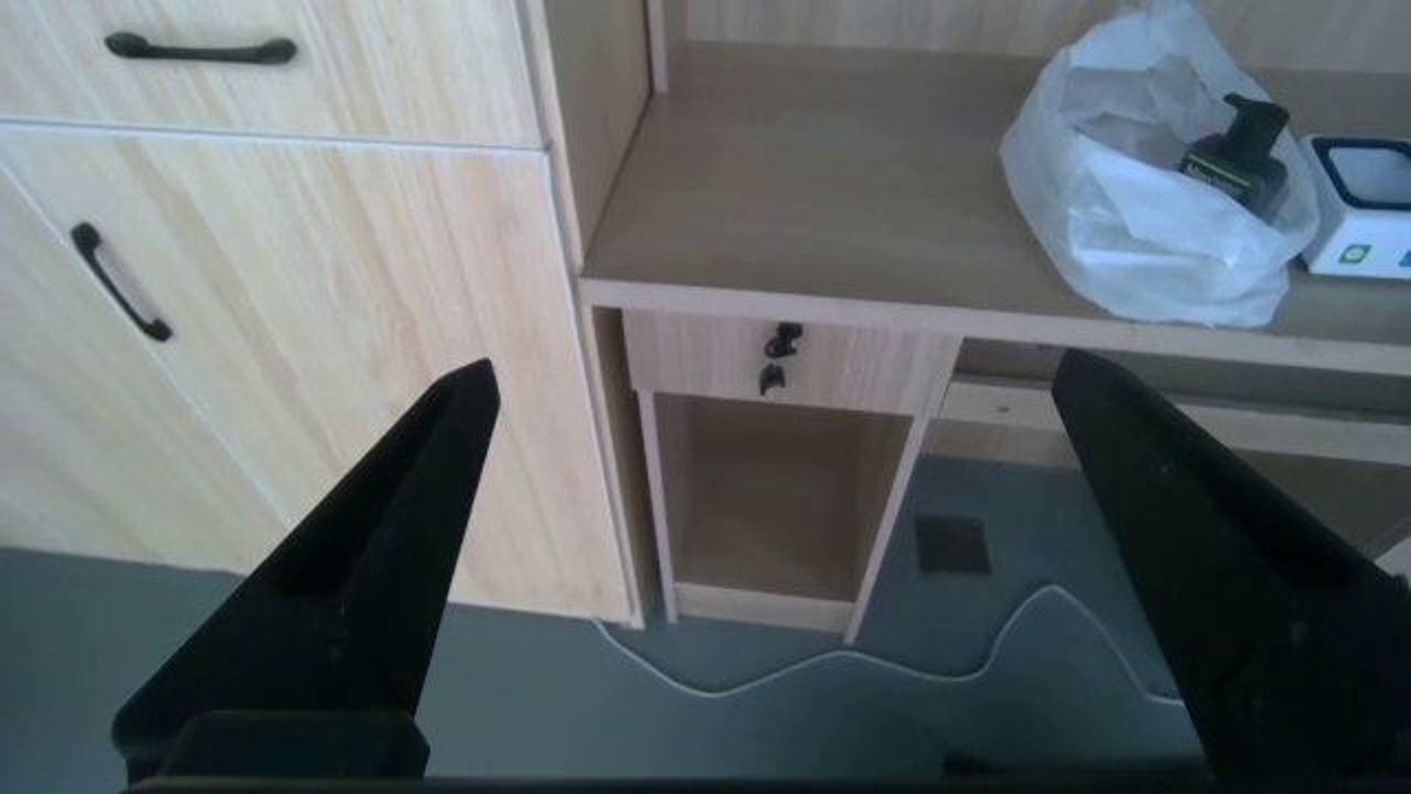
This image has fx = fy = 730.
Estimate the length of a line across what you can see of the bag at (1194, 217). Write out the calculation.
Real span ≈ 27.4 cm
Endpoints: (1054, 56), (1275, 310)
Span in pixels = √((1275 − 1054)² + (310 − 56)²) = 337 px
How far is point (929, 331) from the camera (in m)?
0.580
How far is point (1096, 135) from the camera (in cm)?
71.2
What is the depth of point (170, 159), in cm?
53.2
